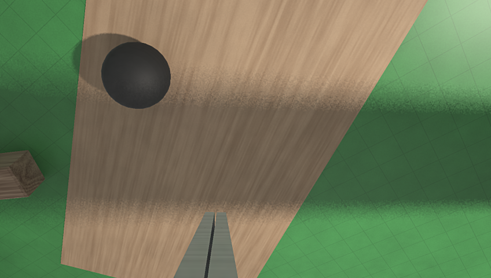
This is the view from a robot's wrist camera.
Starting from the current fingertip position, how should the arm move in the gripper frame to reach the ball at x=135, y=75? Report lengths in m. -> Left by 0.051 m, then up by 0.039 m, then forward by 0.078 m
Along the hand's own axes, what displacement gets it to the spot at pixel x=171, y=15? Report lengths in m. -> Left by 0.035 m, then up by 0.067 m, then forward by 0.117 m
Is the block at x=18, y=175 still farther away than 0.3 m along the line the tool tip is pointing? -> No
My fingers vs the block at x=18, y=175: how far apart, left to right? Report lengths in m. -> Left by 0.167 m
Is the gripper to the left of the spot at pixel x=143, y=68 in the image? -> No
